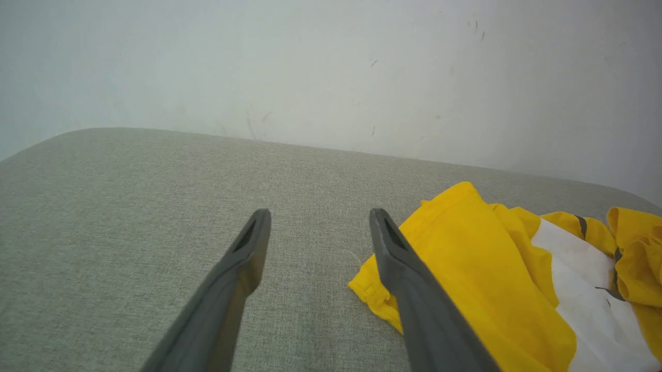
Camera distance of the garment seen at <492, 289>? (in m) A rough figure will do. 0.17
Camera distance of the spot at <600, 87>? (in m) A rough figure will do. 0.48
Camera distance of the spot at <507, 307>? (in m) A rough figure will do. 0.17
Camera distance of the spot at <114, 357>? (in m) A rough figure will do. 0.14
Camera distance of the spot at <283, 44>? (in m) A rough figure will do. 0.46
